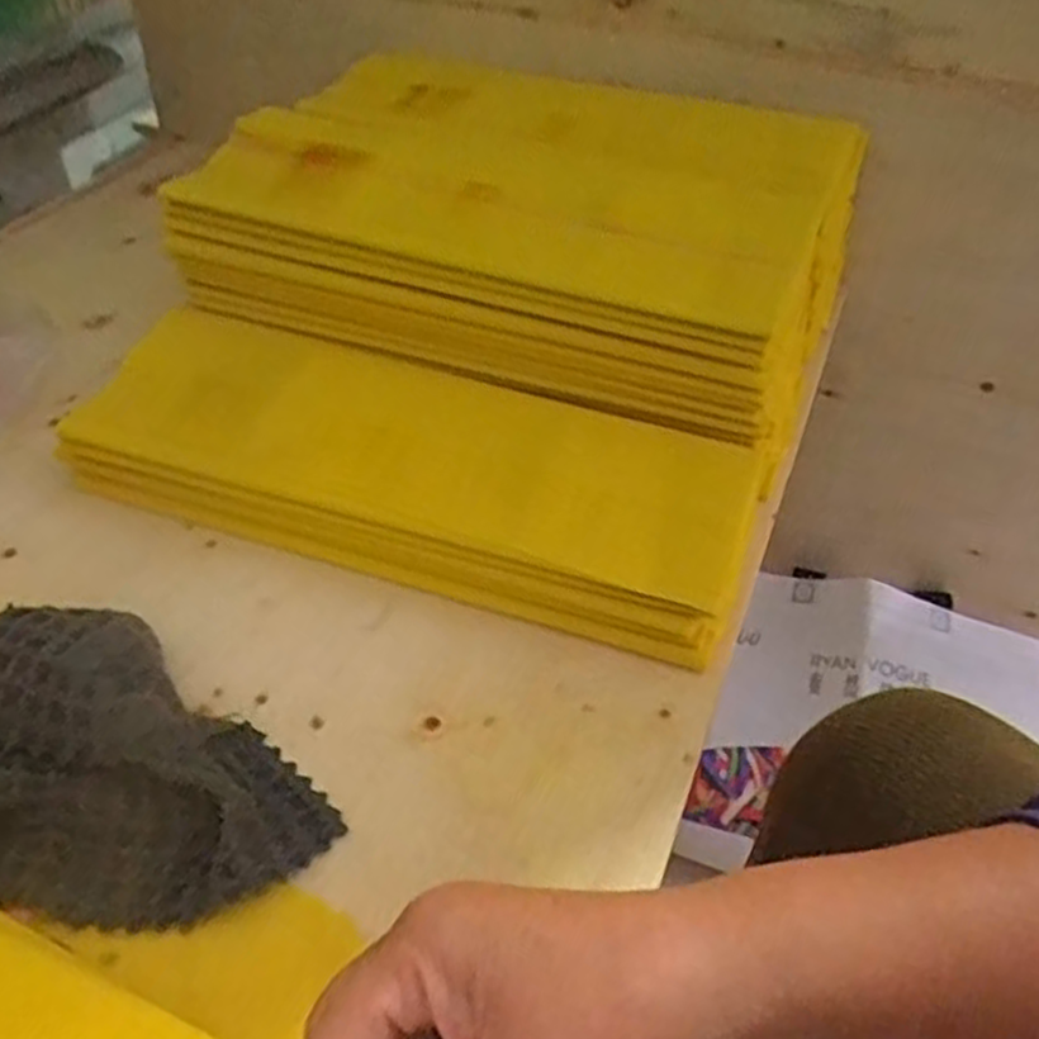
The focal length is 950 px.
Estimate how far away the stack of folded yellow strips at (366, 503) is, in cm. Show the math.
Edge pixels: (106, 382), (745, 566)
Actual size ~ 36.2 cm
Apparent size = sqrt((745 - 106)**2 + (566 - 382)**2) = 665 px
Distance from the camera = focal length * actual size / apparent size = 950 * 36.2 / 665 = 51.7 cm
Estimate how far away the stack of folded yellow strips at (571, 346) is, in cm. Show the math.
Edge pixels: (163, 186), (798, 395)
Actual size ~ 41.9 cm
Apparent size = sqrt((798 - 163)**2 + (395 - 186)**2) = 669 px
Distance from the camera = focal length * actual size / apparent size = 950 * 41.9 / 669 = 59.5 cm
